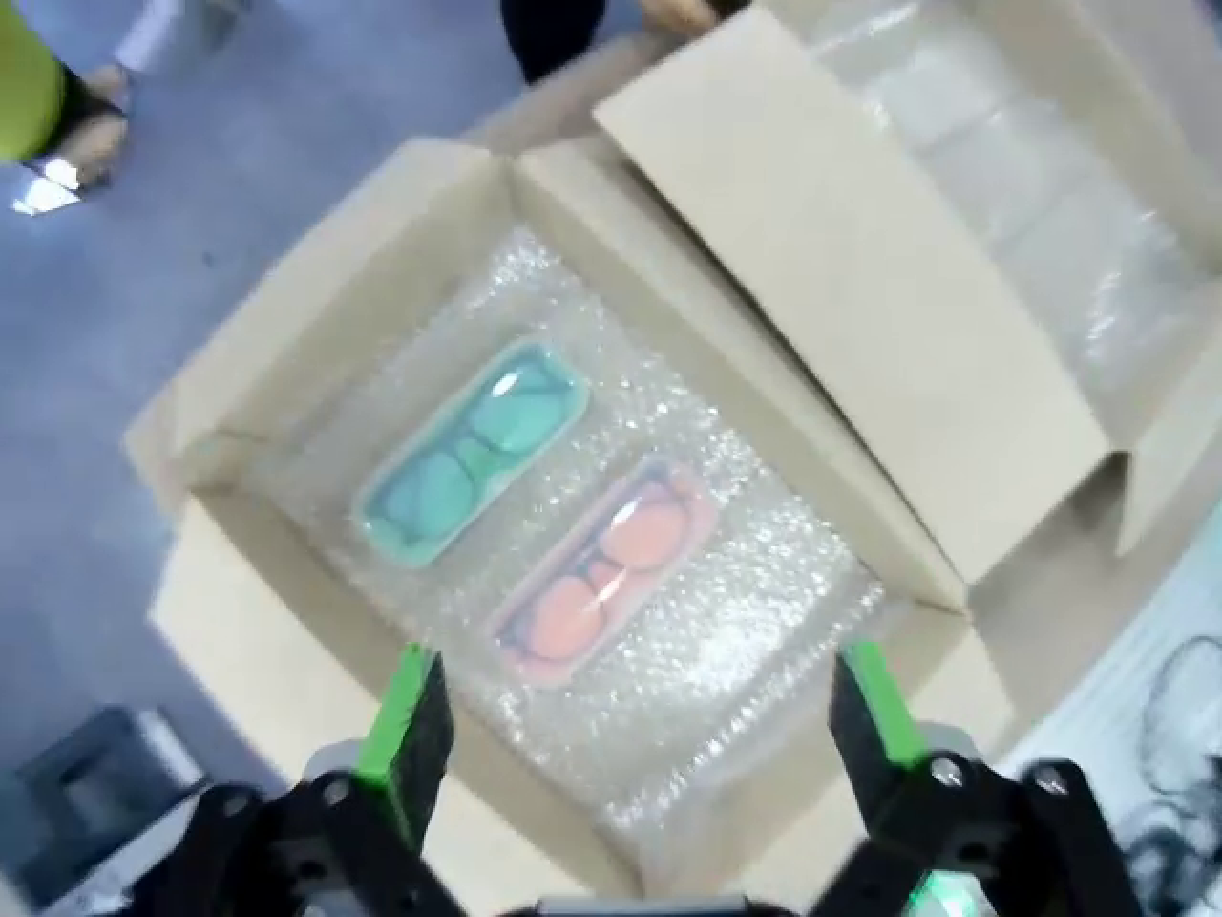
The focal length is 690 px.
A straight line from the bubble wrap seen at (694, 696) to the cardboard box seen at (867, 272) would be 0.284 m long.
From the lens, the bubble wrap seen at (694, 696) is about 0.428 m away.
From the lens, the pink case seen at (655, 516) is about 0.432 m away.
The pink case seen at (655, 516) has a width of 0.064 m.
